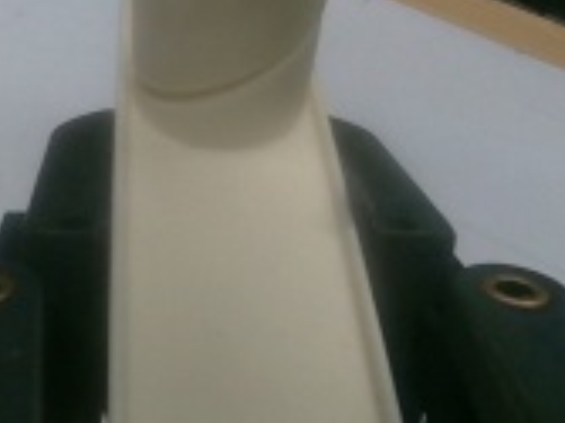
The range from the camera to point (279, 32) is 0.089 meters.
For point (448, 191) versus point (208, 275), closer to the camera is point (208, 275).
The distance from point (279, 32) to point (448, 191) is 0.220 meters.
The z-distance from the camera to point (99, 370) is 0.077 meters.
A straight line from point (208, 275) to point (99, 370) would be 0.015 meters long.
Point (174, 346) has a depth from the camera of 0.074 meters.
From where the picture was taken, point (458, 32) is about 0.395 meters away.
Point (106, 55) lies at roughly 0.303 meters from the camera.
